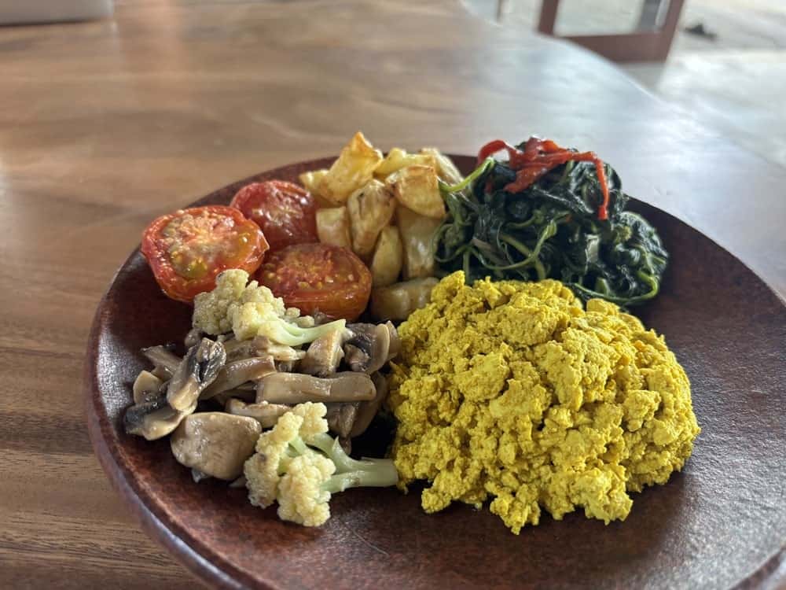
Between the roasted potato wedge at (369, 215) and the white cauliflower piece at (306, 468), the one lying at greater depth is the roasted potato wedge.
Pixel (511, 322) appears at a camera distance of 320 mm.
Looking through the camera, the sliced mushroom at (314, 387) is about 311 mm away.
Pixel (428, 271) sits 387 mm from the camera.
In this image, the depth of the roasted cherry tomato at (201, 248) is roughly 363 mm.
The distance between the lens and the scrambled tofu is 297 mm.
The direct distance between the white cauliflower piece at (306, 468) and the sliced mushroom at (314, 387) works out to 33 mm.
